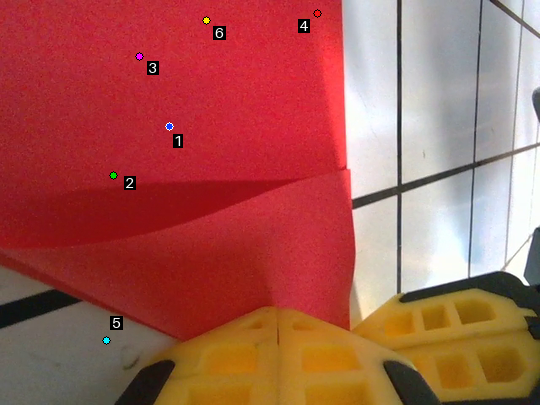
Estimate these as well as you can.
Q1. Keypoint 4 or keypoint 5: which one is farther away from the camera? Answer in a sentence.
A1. In terms of distance to the camera, between keypoint 4 and keypoint 5 the larger belongs to keypoint 4.

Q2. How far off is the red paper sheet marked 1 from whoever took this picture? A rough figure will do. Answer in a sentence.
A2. Measured from the camera, the red paper sheet marked 1 is 3 inches away.

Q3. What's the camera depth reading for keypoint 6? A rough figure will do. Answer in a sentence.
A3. Keypoint 6 sits 3 inches from the camera.

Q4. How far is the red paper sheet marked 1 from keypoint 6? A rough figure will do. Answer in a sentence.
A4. A string stretched from the red paper sheet marked 1 to keypoint 6 would measure 1 inch.

